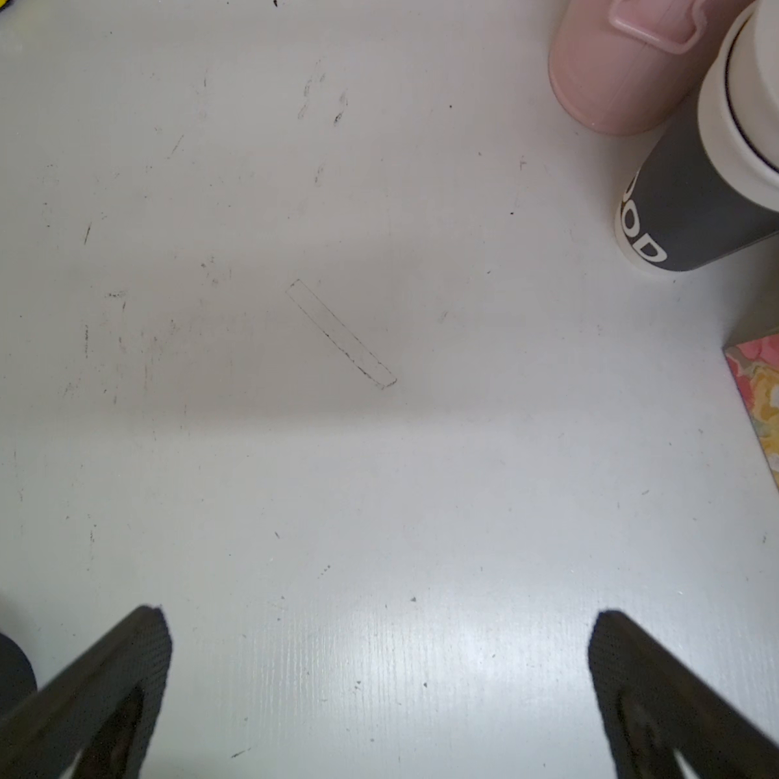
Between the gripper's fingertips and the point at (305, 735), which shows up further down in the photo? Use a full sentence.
In the photo, the point at (305, 735) appears further down.

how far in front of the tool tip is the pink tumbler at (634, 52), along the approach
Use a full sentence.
The forward distance from the fingertips along the gripper's axis to the pink tumbler at (634, 52) is 0.22 m.

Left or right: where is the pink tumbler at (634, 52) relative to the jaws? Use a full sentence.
To line up with the pink tumbler at (634, 52), the gripper must shift right.

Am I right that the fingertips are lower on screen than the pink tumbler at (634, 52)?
Yes.

